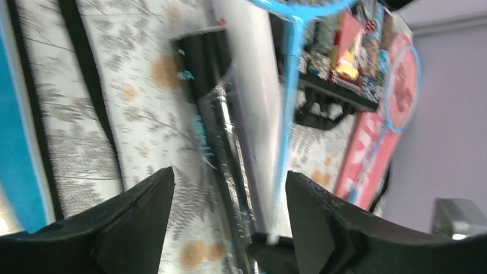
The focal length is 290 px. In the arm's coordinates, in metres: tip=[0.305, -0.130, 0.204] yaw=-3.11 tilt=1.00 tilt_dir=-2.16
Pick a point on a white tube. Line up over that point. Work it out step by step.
White tube: at (240, 15)
Spot straight below the gripper: (104, 143)
Gap right in the image ~ 0.138 m
Gap up in the image ~ 0.142 m
Image right, in the arm's axes = (cos(yaw), sin(yaw)) = (cos(-3.11), sin(-3.11)) = (-1.000, -0.032)
Image up, in the arm's axes = (-sin(yaw), cos(yaw)) = (0.032, -1.000)
Move = gap right * image right + gap up * image up = 0.138 * (-1.000, -0.032) + 0.142 * (0.032, -1.000) = (-0.133, -0.146) m
Goal = tip + move = (0.305, -0.130) + (-0.133, -0.146) = (0.172, -0.276) m
Distance to move = sqrt((-0.133)**2 + (-0.146)**2) = 0.197 m
Lined up to begin with (within 0.02 m)? 0.197 >= 0.02, so no
